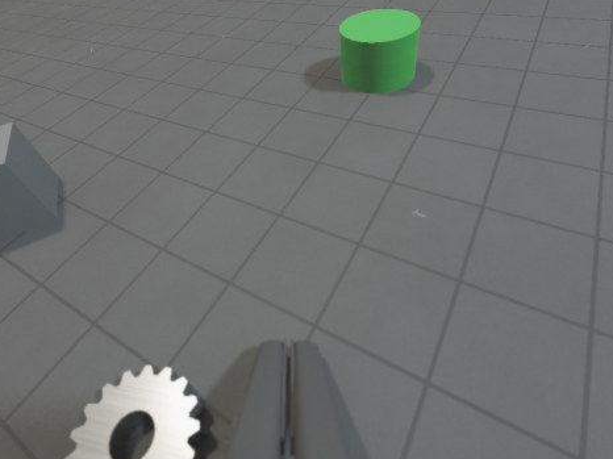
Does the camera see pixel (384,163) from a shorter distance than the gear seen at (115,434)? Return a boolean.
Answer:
False
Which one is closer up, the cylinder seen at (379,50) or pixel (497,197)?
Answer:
pixel (497,197)
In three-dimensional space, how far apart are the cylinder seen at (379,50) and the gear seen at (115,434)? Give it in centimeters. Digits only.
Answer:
15.8
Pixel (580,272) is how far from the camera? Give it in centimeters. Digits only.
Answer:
10.3
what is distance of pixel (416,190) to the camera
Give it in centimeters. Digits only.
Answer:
12.7
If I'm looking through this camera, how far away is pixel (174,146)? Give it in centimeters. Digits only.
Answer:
15.9
